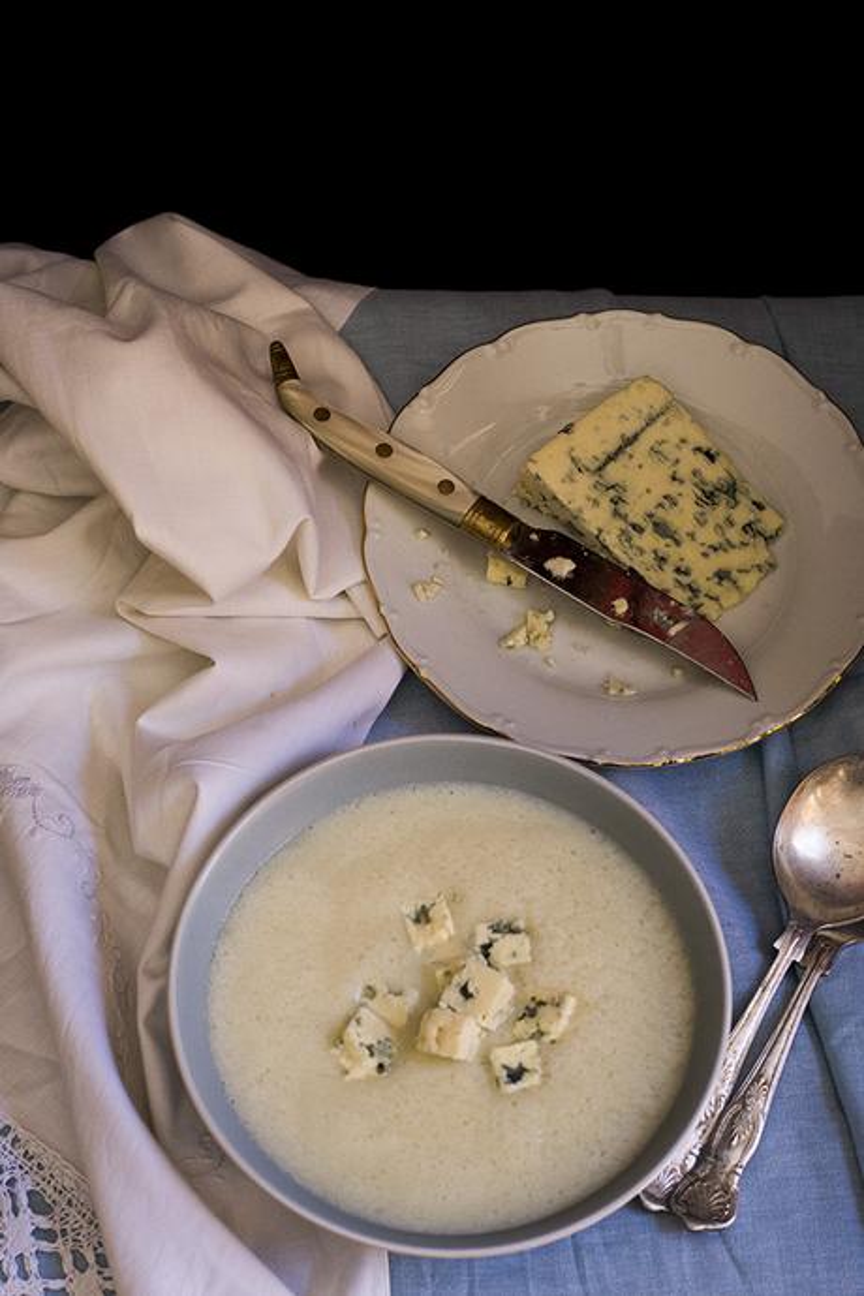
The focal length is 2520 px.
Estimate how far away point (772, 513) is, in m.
1.025
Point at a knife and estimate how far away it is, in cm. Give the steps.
Pixel: (515, 534)
Opposite edges: (275, 384), (756, 695)
Apparent size = √((756 - 275)² + (695 - 384)²) = 573 px
True size ≈ 22.7 cm
Depth = focal length · true size / apparent size = 2520 · 22.7 / 573 = 99.8 cm
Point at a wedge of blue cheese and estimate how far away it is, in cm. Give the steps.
Pixel: (656, 498)
Opposite edges: (562, 431), (765, 575)
Apparent size = √((765 - 562)² + (575 - 431)²) = 249 px
True size ≈ 10.1 cm
Depth = focal length · true size / apparent size = 2520 · 10.1 / 249 = 102.2 cm
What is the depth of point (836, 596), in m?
1.002
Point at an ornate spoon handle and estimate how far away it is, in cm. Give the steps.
Pixel: (731, 1064)
Opposite edges: (656, 1206), (799, 925)
Apparent size = √((799 - 656)² + (1206 - 925)²) = 315 px
True size ≈ 11.3 cm
Depth = focal length · true size / apparent size = 2520 · 11.3 / 315 = 90.4 cm
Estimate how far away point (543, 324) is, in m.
1.072
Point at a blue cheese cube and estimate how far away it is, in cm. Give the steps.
Pixel: (365, 1047)
Opposite edges: (361, 1079), (369, 1009)
Apparent size = √((369 - 361)² + (1079 - 1009)²) = 70 px
True size ≈ 2.4 cm
Depth = focal length · true size / apparent size = 2520 · 2.4 / 70 = 86.4 cm
